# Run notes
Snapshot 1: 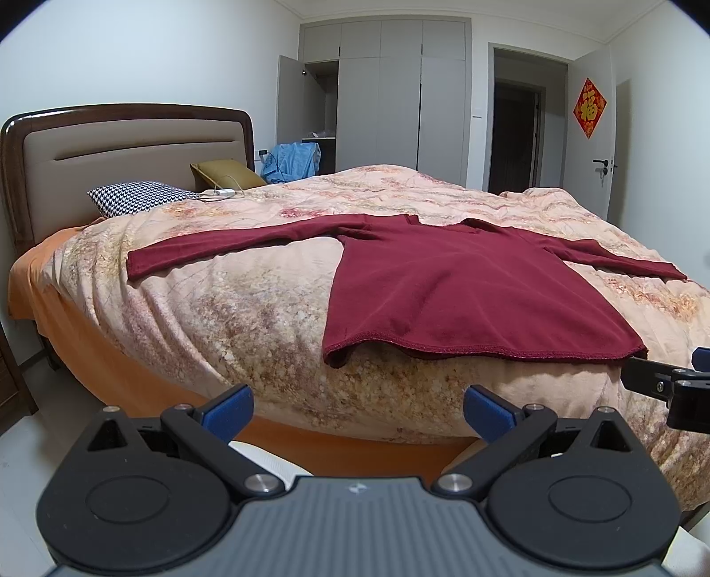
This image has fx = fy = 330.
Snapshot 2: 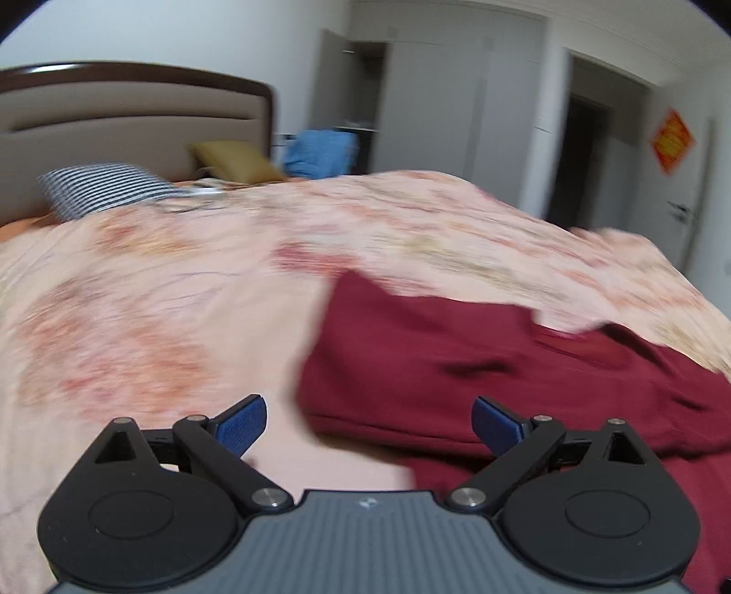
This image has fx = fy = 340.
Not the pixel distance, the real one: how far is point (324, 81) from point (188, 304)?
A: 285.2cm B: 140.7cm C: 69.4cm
A

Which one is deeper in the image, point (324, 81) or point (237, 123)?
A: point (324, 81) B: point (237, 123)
A

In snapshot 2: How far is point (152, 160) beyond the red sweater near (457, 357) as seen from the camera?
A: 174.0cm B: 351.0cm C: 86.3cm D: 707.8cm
C

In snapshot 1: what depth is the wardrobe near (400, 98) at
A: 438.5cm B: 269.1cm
B

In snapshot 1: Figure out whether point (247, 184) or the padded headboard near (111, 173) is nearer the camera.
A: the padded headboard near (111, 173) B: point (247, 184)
A

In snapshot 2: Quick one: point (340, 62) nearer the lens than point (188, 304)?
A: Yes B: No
B

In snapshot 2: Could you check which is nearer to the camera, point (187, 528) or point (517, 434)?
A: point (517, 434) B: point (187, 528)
B

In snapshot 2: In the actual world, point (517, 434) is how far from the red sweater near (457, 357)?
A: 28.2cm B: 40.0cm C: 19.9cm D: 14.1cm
D

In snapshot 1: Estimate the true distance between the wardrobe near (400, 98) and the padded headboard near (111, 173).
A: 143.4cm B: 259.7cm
B

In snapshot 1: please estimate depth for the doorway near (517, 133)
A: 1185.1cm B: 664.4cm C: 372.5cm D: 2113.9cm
C

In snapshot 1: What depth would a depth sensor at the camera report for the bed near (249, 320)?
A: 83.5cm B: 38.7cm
B

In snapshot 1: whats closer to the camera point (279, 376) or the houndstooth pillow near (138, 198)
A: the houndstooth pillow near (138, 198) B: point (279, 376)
B

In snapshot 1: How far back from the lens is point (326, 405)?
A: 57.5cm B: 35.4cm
B

